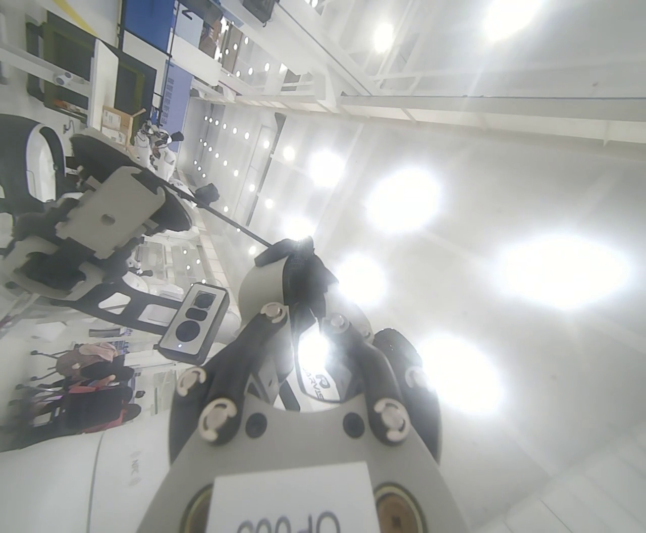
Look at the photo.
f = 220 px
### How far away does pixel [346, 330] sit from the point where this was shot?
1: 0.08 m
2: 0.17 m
1

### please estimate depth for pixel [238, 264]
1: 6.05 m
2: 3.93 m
1

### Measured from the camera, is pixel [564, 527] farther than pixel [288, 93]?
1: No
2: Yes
1

